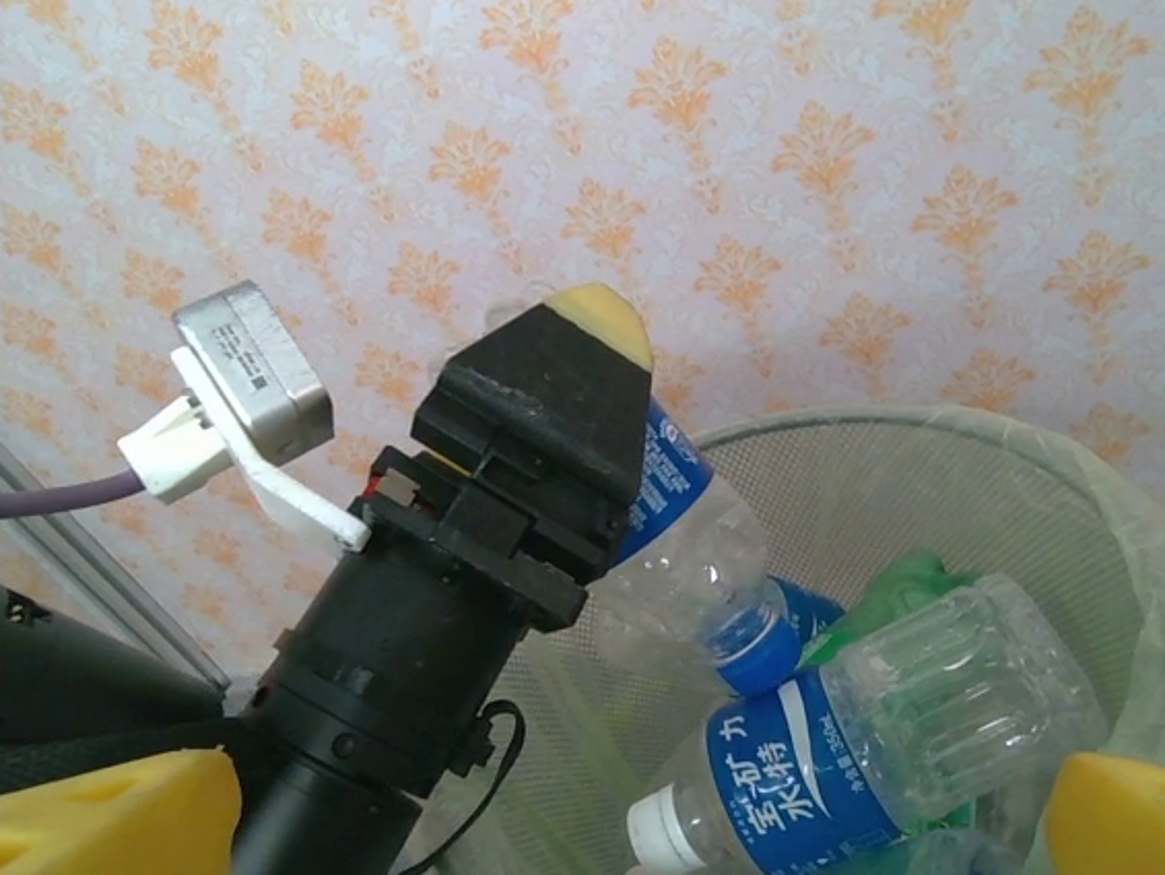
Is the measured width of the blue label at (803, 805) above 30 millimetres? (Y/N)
Y
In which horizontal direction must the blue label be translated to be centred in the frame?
left
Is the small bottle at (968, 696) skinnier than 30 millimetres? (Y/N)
N
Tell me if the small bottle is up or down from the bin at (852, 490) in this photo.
down
